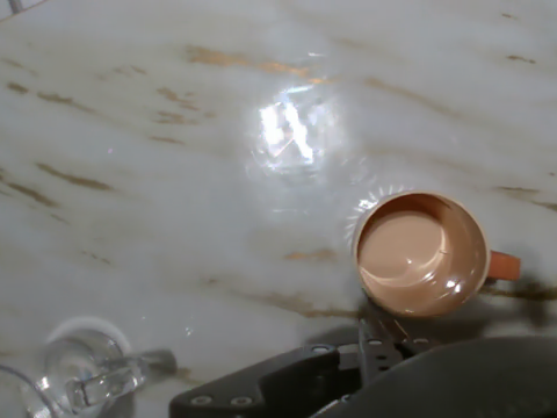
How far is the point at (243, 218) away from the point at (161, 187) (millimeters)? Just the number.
74
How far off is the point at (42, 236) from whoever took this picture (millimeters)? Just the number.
459
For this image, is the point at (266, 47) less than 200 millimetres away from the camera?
No.
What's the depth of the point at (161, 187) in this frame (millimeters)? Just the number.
448
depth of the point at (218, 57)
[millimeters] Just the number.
443
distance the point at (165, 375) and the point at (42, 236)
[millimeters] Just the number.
160
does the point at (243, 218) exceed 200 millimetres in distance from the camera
Yes.
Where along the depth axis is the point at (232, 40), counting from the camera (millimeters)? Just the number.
442
